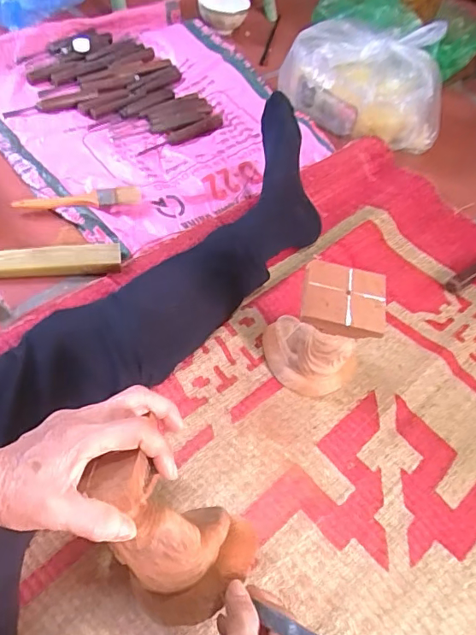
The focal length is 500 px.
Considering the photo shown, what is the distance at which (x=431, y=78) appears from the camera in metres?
0.82

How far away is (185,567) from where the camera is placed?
38.4 cm

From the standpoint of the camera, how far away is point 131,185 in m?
0.75

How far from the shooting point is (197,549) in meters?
0.39

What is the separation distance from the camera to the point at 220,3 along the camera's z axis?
99.7 centimetres

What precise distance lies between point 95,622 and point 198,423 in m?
0.22

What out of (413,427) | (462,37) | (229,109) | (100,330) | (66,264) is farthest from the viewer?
(462,37)

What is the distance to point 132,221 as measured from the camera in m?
0.72

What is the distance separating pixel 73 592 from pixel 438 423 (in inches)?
17.33

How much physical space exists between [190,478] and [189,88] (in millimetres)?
704

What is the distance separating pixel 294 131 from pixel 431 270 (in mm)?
281

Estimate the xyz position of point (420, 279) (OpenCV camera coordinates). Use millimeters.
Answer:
(262, -54, 734)

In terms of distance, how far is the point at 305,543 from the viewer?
0.50 metres

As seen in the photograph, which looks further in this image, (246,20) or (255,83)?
(246,20)

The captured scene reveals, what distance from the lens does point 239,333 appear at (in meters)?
0.63

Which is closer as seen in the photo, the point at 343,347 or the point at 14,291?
the point at 343,347

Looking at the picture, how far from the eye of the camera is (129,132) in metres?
0.83

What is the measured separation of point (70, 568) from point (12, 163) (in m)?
0.59

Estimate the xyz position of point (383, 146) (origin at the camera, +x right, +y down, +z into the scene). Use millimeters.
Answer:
(242, -285, 855)

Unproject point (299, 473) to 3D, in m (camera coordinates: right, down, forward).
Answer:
(0.067, 0.170, 0.543)

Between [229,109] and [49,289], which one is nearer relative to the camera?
[49,289]

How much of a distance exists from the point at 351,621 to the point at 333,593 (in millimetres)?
28

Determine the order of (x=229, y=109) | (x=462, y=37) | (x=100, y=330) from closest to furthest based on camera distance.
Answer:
(x=100, y=330)
(x=229, y=109)
(x=462, y=37)
